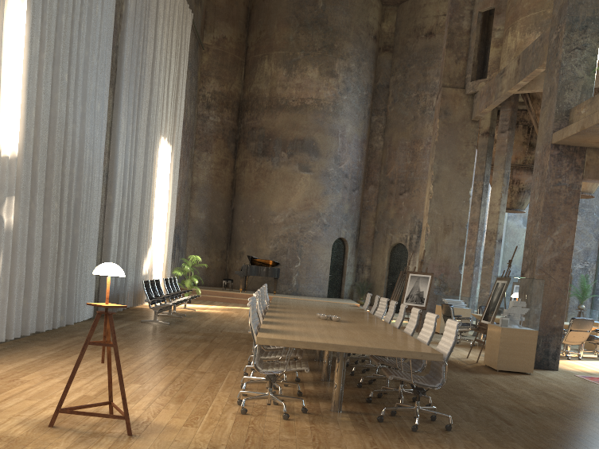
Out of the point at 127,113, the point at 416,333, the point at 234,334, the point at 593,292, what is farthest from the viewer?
the point at 593,292

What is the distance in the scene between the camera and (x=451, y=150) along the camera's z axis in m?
19.3

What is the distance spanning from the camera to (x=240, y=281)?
23758 mm

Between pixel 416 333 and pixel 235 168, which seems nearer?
pixel 416 333

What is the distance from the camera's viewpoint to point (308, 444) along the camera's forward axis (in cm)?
533

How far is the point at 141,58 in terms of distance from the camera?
15.7m

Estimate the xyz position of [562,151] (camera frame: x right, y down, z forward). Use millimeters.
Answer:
(4462, -1211, 12301)

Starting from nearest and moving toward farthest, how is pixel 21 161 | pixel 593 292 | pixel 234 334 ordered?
1. pixel 21 161
2. pixel 234 334
3. pixel 593 292

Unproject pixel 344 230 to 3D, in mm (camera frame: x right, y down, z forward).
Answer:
(1687, 257, 26351)

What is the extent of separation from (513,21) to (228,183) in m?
13.0

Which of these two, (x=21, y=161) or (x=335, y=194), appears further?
(x=335, y=194)

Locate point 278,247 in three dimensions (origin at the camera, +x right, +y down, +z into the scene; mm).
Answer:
(-753, 848, 25569)

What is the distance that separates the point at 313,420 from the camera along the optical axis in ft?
20.4

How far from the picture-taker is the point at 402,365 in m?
6.79

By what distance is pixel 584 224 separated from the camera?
61.5ft

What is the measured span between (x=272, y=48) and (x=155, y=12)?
9921mm

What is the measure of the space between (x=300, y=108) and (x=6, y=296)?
18.2 meters

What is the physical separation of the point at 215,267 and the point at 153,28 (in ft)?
38.0

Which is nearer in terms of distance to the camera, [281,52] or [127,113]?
[127,113]

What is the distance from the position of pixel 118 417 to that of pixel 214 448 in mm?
785

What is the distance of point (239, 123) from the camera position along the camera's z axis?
2758 cm

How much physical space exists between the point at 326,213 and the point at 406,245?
3.21 meters

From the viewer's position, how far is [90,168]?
12.1 m
